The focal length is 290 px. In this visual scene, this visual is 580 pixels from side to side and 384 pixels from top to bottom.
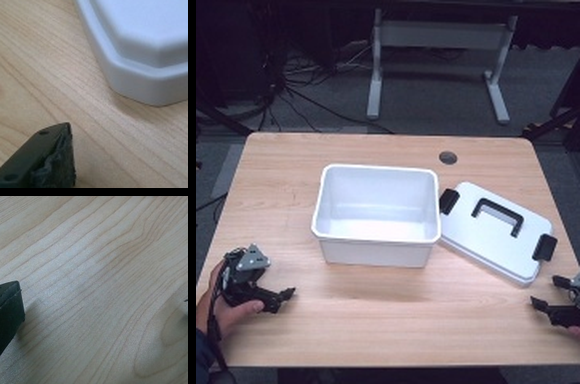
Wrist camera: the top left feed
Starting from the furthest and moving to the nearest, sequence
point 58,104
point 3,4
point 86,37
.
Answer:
point 3,4 → point 86,37 → point 58,104

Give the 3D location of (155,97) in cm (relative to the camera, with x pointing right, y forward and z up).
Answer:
(2.5, 11.3, -0.2)

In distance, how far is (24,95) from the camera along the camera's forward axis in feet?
0.432

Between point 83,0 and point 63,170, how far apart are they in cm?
8.1

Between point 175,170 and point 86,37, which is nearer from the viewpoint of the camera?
point 175,170

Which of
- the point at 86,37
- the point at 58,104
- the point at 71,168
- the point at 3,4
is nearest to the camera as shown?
the point at 71,168

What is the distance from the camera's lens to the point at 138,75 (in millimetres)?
108

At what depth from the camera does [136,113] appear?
0.117 m

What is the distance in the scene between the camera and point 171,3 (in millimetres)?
109

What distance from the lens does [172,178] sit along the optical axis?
0.326 ft

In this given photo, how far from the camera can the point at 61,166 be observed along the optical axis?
0.080m

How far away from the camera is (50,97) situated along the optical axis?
0.129 metres

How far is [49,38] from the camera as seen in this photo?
149 millimetres

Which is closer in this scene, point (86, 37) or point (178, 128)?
point (178, 128)

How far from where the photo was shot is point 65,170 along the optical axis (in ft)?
0.273

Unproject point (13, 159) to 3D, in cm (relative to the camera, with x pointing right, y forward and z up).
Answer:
(-1.9, 7.3, -1.6)

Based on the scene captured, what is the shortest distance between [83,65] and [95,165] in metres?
0.050

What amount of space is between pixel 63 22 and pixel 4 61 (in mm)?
35

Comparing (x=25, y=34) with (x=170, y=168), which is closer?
(x=170, y=168)

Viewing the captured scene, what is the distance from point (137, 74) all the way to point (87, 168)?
0.040 m

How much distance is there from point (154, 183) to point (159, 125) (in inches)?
0.95

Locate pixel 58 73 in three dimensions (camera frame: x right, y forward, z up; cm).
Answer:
(-1.5, 13.6, 0.9)
